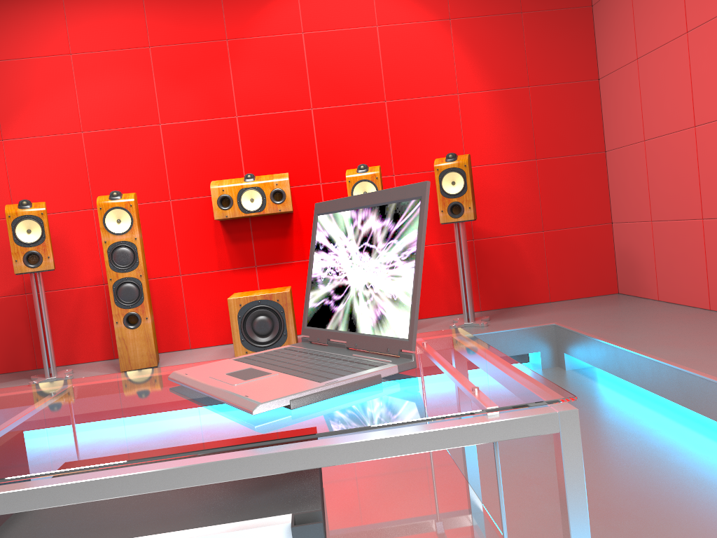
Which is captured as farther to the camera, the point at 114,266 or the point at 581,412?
the point at 114,266

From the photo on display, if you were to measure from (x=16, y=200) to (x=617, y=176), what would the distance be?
13.1 ft

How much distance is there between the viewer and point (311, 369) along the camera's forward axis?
3.12 feet

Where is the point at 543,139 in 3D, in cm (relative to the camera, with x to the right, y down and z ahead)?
(128, -89, 429)

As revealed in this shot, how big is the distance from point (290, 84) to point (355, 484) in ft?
11.4

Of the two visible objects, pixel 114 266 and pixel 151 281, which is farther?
pixel 151 281

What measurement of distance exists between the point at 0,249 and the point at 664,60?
4229 mm

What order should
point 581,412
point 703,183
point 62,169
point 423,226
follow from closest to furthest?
point 423,226, point 581,412, point 703,183, point 62,169

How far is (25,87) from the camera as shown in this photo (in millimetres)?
3984

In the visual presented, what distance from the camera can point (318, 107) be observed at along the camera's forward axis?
4.15 metres

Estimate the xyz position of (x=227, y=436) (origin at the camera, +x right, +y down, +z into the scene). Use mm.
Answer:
(-154, 197, 729)

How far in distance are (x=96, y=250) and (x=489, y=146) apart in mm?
2726

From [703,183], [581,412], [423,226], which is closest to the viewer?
[423,226]

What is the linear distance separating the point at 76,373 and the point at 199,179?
143 centimetres

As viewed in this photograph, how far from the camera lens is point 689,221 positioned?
3489 mm

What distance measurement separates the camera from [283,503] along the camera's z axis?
2.65ft

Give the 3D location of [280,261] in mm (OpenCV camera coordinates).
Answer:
(-526, -50, 4182)

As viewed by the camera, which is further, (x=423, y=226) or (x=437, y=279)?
(x=437, y=279)

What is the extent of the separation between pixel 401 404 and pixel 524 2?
13.5ft

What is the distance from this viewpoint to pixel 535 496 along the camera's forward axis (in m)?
1.99

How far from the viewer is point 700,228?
3399 millimetres

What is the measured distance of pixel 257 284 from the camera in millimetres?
4178

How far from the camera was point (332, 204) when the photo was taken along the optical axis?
46.3 inches
